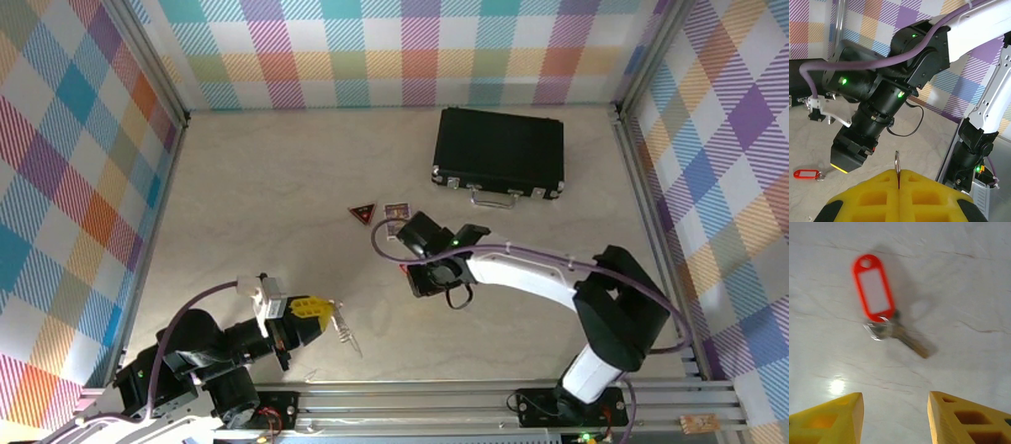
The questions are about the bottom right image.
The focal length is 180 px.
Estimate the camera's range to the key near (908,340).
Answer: about 5.3 in
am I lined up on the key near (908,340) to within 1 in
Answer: yep
